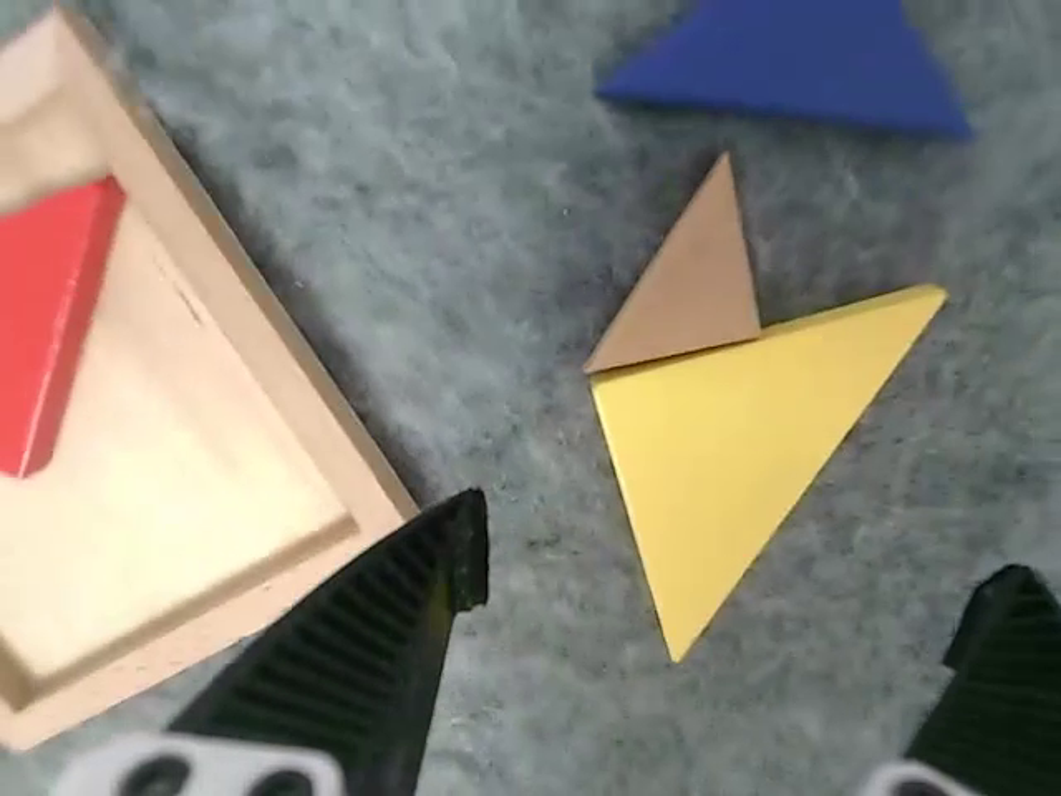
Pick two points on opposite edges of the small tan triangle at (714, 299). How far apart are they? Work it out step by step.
Physical size ≈ 2.5 cm
Edge pixels: (652, 260), (761, 329)
Size in pixels = √((761 - 652)² + (329 - 260)²) = 129 px
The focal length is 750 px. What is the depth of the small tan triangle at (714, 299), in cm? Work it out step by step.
Distance from the camera = focal length × physical size / size in pixels = 750 × 2.5 / 129 = 14.5 cm
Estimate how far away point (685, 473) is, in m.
0.15
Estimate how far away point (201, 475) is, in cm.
16.8
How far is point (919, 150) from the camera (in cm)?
14.3
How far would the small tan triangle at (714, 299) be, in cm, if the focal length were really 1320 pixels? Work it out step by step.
Distance from the camera = focal length × physical size / size in pixels = 1320 × 2.5 / 129 = 25.6 cm
